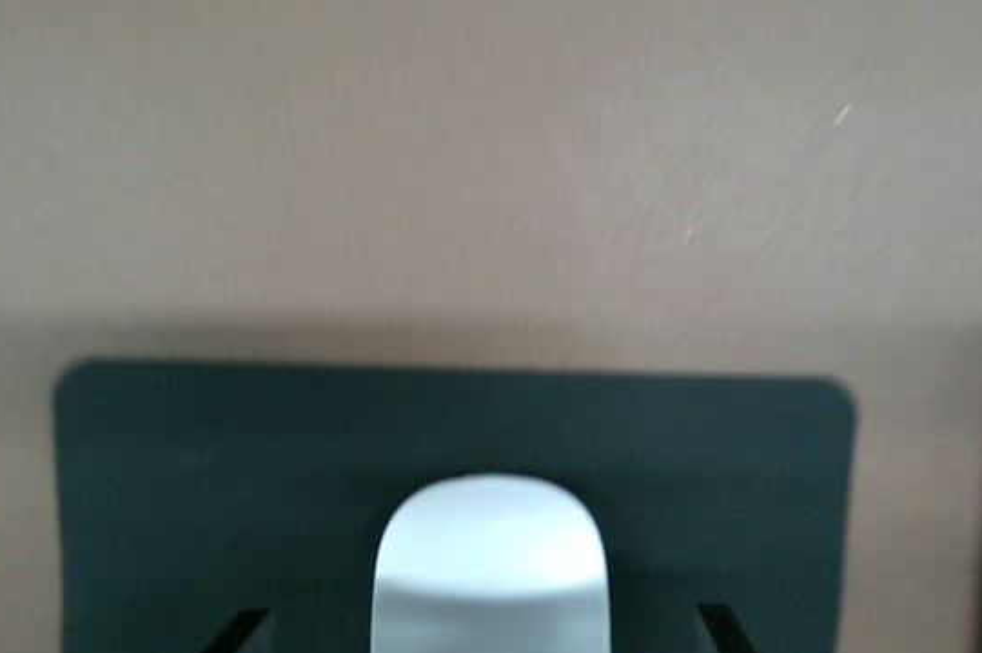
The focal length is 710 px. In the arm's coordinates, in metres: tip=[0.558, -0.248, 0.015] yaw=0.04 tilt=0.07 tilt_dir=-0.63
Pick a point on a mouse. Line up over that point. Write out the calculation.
Mouse: pixel (489, 646)
Going straight down, the gripper lands at: (490, 601)
Offset right in the image ≈ 0.000 m
Offset up in the image ≈ -0.012 m
Image right, in the arm's axes = (cos(yaw), sin(yaw)) = (cos(0.04), sin(0.04)) = (0.999, 0.040)
Image up, in the arm's axes = (-sin(yaw), cos(yaw)) = (-0.040, 0.999)
Move = offset right × image right + offset up × image up = 0.000 × (0.999, 0.040) + (-0.012) × (-0.040, 0.999) = (0.000, -0.012) m
Target = tip + move = (0.558, -0.248) + (0.000, -0.012) = (0.558, -0.260) m
Length of the move = √(0.000² + (-0.012)²) = 0.012 m
Lined up before moving (within 0.02 m)? 0.012 < 0.02, so yes
